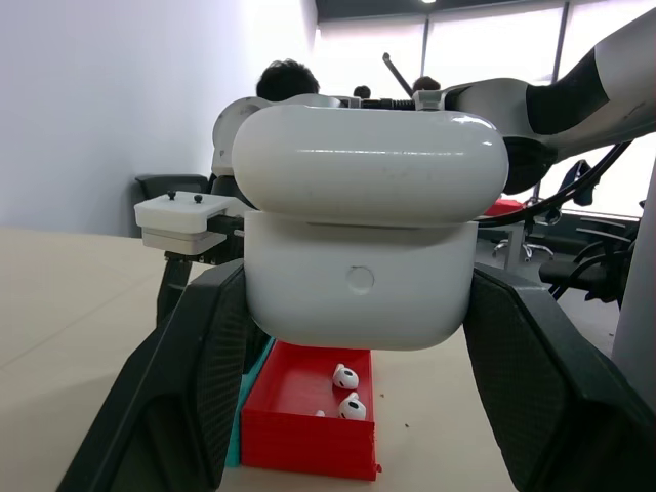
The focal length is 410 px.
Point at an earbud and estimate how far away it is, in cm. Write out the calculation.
Pixel: (352, 409)
Edge pixels: (340, 405), (365, 407)
Size in pixels = √((365 - 340)² + (407 - 405)²) = 25 px
Actual size ≈ 1.6 cm
Depth = focal length × actual size / size in pixels = 410 × 1.6 / 25 = 26.2 cm
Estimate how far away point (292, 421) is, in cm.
21.4
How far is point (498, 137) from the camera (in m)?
0.076
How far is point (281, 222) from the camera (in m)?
0.084
